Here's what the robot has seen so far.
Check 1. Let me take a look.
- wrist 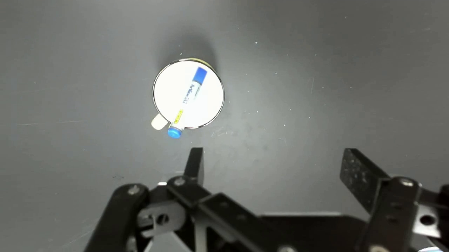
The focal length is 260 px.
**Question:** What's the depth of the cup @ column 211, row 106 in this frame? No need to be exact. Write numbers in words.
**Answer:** Thirty-five centimetres

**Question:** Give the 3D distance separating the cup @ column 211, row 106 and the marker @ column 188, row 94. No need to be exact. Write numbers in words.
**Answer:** Three centimetres

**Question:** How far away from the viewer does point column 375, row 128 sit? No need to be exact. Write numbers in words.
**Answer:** Forty-eight centimetres

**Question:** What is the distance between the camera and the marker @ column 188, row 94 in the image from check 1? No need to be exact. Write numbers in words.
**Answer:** Thirty-five centimetres

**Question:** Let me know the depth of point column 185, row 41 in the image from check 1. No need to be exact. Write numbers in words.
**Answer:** Forty centimetres

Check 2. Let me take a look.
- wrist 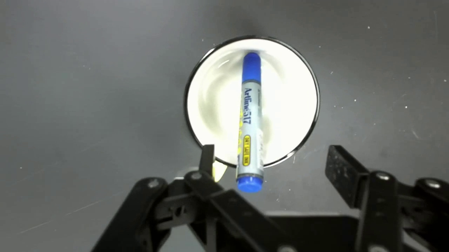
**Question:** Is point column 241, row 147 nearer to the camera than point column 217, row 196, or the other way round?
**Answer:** Point column 217, row 196

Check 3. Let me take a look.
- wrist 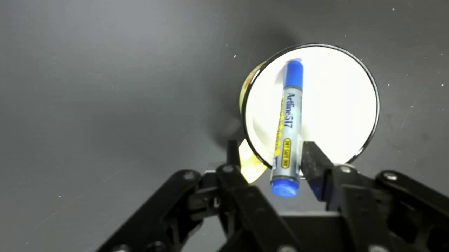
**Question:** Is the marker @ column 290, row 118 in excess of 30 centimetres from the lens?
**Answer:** Nope

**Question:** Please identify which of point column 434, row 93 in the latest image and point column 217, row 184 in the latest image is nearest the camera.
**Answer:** Point column 217, row 184 in the latest image

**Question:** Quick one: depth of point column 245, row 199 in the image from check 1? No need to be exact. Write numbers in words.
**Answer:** Fifty-one centimetres

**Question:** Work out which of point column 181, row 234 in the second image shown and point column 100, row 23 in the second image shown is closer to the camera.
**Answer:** Point column 100, row 23 in the second image shown

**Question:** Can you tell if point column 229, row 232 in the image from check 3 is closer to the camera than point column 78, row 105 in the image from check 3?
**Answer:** Yep

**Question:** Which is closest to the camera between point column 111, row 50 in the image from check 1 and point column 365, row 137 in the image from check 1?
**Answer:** Point column 111, row 50 in the image from check 1

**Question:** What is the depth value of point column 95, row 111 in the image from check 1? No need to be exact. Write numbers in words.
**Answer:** Forty-three centimetres

